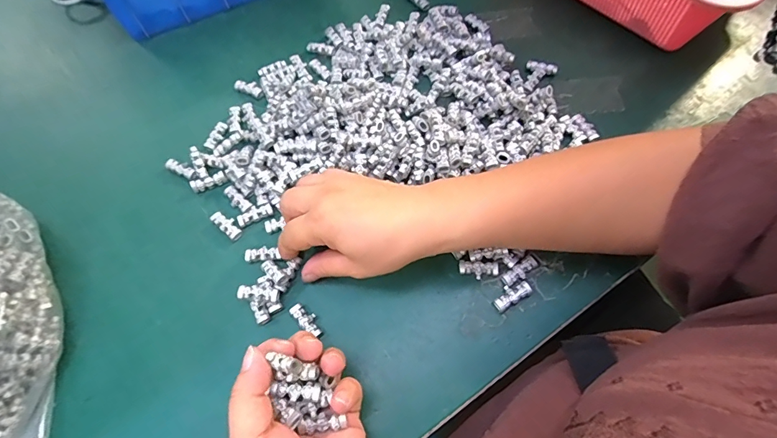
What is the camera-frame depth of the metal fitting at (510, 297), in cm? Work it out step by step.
Opposite edges: (494, 307), (530, 284)
Real size parallel to the image plane ≈ 3.3 cm
Apparent size = √((530 − 494)² + (307 − 284)²) = 43 px
Focal length ≈ 400 px
Depth = focal length × real size ÷ apparent size = 400 × 3.3 ÷ 43 = 30.7 cm
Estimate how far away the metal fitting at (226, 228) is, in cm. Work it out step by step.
Opposite edges: (215, 212), (239, 237)
Real size parallel to the image plane ≈ 3.0 cm
Apparent size = √((239 − 215)² + (237 − 212)²) = 35 px
Depth = focal length × real size ÷ apparent size = 400 × 3.0 ÷ 35 = 34.3 cm
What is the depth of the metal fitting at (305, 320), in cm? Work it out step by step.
Opposite edges: (296, 303), (319, 337)
Real size parallel to the image plane ≈ 3.1 cm
Apparent size = √((319 − 296)² + (337 − 303)²) = 41 px
Depth = focal length × real size ÷ apparent size = 400 × 3.1 ÷ 41 = 30.2 cm
